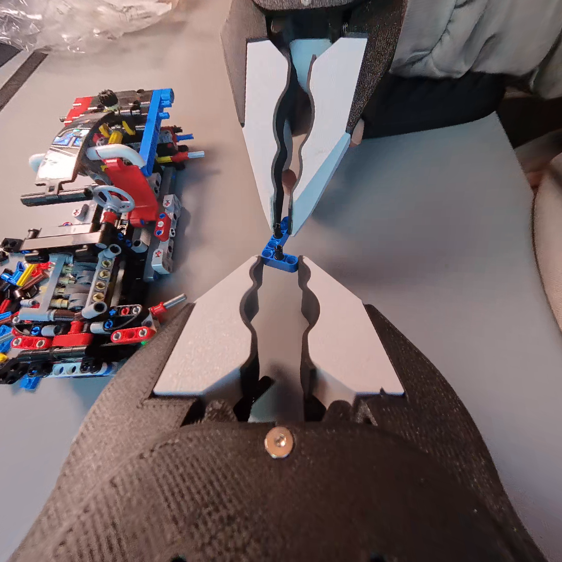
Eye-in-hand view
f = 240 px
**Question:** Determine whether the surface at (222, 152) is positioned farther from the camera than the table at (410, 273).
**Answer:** yes

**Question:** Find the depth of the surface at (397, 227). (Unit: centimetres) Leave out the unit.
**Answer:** 18.9

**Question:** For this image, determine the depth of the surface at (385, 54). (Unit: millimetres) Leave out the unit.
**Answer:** 114

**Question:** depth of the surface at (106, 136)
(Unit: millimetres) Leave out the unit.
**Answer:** 204

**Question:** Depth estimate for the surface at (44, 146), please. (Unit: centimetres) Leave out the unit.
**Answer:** 26.9

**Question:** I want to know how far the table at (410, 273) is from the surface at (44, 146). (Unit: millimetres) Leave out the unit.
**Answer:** 404

